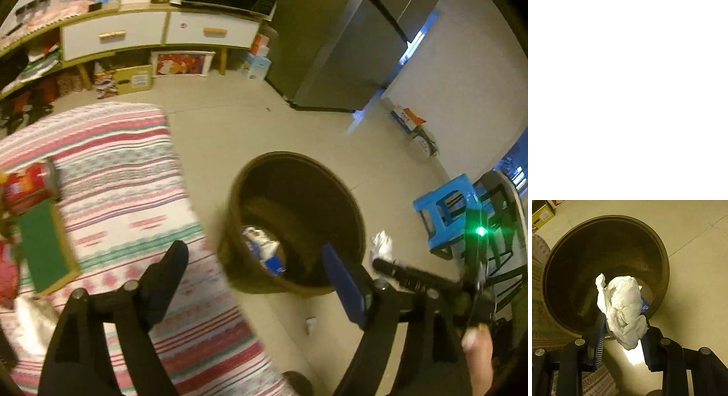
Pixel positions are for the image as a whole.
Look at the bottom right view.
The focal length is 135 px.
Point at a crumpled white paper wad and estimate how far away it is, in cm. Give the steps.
Pixel: (623, 305)
Edges: (603, 313), (641, 308)
Size in the image = √((641 - 603)² + (313 - 308)²) = 38 px
Real size ≈ 3.3 cm
Depth = focal length × real size / size in the image = 135 × 3.3 / 38 = 11.7 cm
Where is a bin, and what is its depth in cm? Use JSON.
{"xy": [605, 220], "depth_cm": 27.6}
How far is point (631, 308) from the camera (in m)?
0.110
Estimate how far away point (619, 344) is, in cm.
44.3
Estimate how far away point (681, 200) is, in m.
0.629
